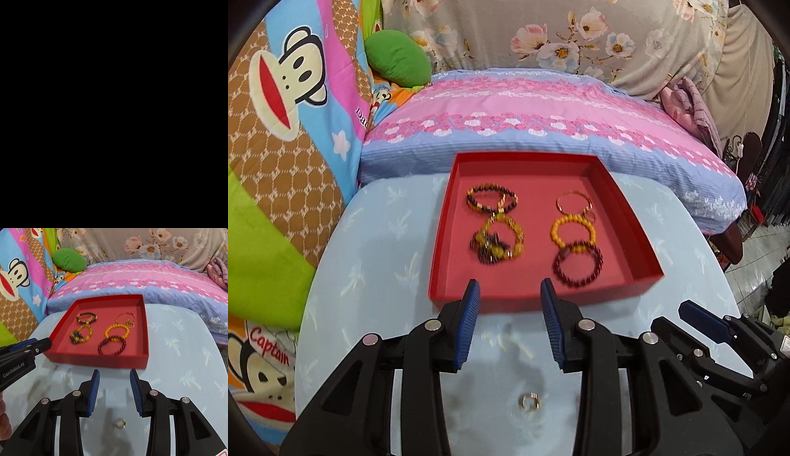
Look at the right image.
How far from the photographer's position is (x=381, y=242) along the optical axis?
26.4cm

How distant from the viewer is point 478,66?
866 mm

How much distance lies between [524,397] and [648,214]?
0.334 metres

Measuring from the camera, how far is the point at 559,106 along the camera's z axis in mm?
565

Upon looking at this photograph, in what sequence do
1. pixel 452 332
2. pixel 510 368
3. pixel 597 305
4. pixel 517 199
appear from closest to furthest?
pixel 452 332 < pixel 510 368 < pixel 597 305 < pixel 517 199

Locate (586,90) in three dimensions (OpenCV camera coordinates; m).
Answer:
(0.334, -0.596, 0.758)

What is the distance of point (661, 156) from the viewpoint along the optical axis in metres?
0.426

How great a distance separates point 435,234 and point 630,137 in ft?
1.737

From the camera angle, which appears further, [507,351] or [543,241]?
[543,241]

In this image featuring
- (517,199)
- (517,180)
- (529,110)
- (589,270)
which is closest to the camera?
(589,270)

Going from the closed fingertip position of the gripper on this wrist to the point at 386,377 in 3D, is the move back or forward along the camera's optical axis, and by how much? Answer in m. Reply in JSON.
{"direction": "back", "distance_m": 0.074}

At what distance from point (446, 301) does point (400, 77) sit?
2.648 feet

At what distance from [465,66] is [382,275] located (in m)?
1.083

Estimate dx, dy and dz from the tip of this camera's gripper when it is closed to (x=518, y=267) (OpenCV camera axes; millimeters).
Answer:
(12, 11, 120)

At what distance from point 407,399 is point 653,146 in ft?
2.104

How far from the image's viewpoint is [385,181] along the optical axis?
1.168ft

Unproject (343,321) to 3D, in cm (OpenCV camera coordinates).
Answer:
(-19.8, 11.2, 18.4)

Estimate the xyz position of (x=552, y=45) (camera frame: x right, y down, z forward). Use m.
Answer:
(0.216, -0.902, 0.767)

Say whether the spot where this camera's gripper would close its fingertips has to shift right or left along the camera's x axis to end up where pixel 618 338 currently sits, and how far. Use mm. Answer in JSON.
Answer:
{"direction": "right", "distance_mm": 44}

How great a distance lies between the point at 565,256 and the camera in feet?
0.836

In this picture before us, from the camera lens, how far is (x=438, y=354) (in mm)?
65

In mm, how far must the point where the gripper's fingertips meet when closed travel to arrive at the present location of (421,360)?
79

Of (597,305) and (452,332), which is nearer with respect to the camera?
(452,332)

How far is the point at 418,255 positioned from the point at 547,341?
0.185 m

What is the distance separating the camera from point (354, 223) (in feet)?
0.932

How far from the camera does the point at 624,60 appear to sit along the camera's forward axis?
77.4 cm

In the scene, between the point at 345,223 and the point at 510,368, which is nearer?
the point at 510,368
